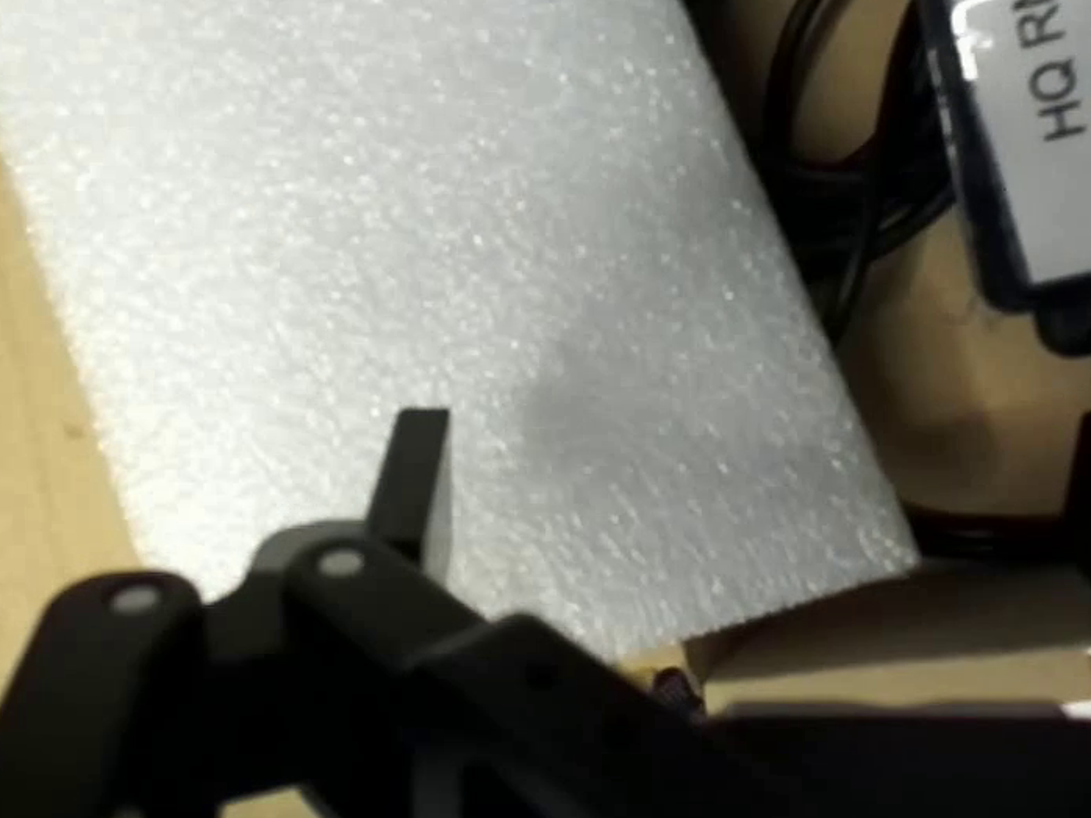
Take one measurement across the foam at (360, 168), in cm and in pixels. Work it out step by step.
Actual size ≈ 11.1 cm
Opposite edges: (48, 277), (698, 52)
Size in pixels = √((698 − 48)² + (277 − 52)²) = 688 px
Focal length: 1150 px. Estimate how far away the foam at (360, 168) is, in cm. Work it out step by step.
Distance from the camera = focal length × actual size / size in pixels = 1150 × 11.1 / 688 = 18.6 cm
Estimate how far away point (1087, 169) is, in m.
0.15
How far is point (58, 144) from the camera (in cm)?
18.8
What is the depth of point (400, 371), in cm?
17.5
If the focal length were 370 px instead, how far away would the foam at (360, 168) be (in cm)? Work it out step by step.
Distance from the camera = focal length × actual size / size in pixels = 370 × 11.1 / 688 = 6.0 cm
